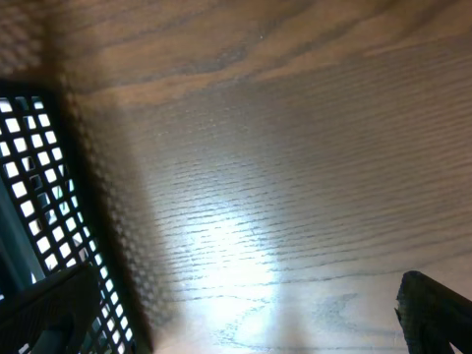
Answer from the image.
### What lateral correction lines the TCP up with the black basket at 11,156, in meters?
Left: 0.138 meters.

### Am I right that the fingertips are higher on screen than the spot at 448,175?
No.

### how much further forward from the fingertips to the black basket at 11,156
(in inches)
3.9 inches.

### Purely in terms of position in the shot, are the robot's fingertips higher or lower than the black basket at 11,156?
Lower.

